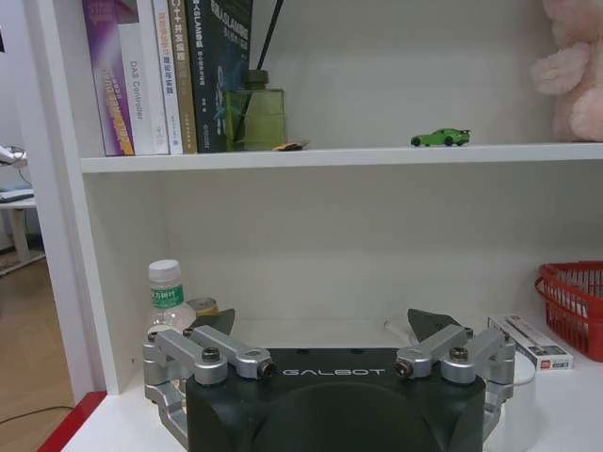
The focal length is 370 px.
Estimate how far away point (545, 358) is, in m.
0.574
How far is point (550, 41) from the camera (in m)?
0.629
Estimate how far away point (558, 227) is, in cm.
70.8
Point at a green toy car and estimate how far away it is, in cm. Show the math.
Location: (440, 138)
Edge pixels: (413, 137), (469, 137)
Span in pixels = 469 - 413 = 56 px
Physical span: about 7.7 cm
Distance from the camera = focal length * physical span / span in pixels = 370 * 7.7 / 56 = 50.9 cm
